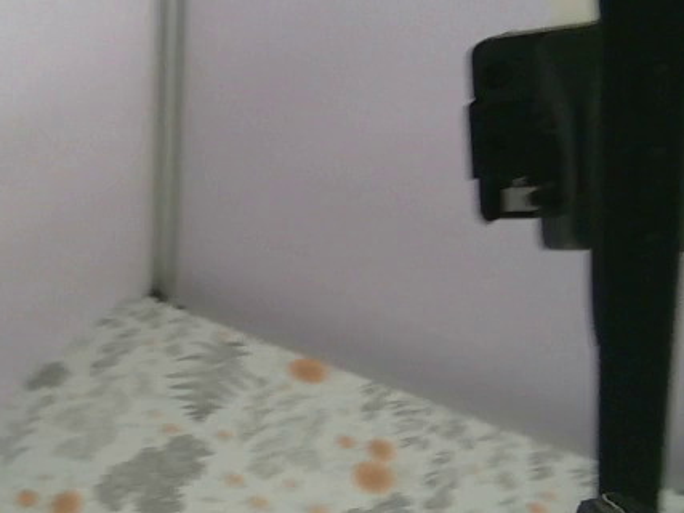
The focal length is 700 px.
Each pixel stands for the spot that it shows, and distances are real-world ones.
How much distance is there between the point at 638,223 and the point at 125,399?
0.72 m

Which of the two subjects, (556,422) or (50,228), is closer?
(50,228)

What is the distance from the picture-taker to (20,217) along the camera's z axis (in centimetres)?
66.4

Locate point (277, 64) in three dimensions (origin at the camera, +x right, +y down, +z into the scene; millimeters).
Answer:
(-75, -216, 791)

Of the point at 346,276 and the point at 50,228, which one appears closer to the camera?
the point at 50,228

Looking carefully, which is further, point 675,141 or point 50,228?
point 50,228

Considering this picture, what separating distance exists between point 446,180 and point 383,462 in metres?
0.31

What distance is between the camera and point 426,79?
0.75 m

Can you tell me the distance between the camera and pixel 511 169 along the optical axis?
25.0 centimetres

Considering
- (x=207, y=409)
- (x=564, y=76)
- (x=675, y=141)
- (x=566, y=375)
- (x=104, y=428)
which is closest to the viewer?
(x=675, y=141)

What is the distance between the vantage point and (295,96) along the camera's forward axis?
0.80 m

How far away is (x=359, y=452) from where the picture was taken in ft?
2.45

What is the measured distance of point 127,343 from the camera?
83.8cm

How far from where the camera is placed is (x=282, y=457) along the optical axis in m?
0.72

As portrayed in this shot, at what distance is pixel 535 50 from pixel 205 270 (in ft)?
2.53

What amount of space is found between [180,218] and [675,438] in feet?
2.13

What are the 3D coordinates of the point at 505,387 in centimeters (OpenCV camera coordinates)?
(19.3, 15.9, 87.3)

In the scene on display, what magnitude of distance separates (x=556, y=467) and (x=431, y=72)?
441 millimetres

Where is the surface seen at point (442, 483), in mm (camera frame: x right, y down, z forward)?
(102, 235, 734)

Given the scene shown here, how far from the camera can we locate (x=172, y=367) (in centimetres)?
81.3

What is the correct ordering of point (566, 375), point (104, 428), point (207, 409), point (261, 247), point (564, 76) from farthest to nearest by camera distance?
1. point (261, 247)
2. point (566, 375)
3. point (207, 409)
4. point (104, 428)
5. point (564, 76)

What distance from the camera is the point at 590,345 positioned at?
81.7cm

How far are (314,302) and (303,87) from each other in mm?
277
